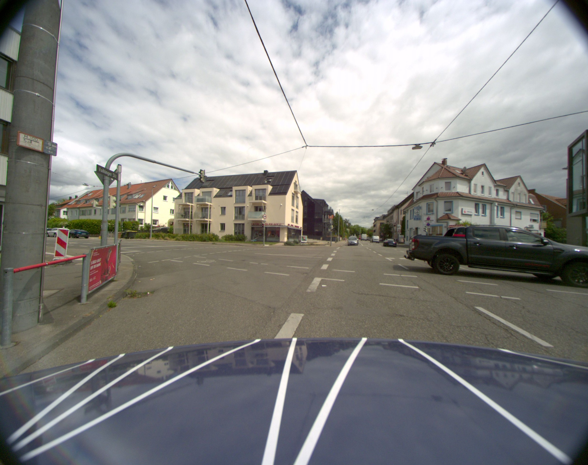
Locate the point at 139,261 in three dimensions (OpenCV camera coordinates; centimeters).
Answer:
(-797, 134, 1056)

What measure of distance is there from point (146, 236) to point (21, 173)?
37017 millimetres

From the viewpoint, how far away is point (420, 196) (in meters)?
36.1

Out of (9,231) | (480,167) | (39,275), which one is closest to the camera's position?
(9,231)

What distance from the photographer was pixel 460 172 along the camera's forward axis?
3171cm

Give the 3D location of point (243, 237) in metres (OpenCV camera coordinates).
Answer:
(-7.98, 0.39, 31.61)

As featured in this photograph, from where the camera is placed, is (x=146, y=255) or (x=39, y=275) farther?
(x=146, y=255)

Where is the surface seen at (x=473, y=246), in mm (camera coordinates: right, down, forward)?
(6070, 394, 7025)

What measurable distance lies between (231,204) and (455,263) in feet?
106

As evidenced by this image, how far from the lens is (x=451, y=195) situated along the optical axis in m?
29.0

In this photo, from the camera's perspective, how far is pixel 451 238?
289 inches

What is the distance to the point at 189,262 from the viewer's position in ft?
35.0

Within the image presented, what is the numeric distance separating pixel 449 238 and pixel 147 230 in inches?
1824

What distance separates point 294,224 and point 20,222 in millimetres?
33863

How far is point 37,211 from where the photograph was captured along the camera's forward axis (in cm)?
308

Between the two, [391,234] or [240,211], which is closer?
[240,211]

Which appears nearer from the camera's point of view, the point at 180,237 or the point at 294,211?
the point at 180,237

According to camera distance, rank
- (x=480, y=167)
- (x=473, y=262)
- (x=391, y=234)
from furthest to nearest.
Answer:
(x=391, y=234) → (x=480, y=167) → (x=473, y=262)

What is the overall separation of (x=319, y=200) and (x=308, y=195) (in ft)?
9.85

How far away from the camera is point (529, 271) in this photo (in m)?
6.49

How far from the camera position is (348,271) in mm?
8712

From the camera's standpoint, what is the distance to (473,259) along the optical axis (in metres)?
7.02

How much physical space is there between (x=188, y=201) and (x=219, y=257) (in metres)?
29.4
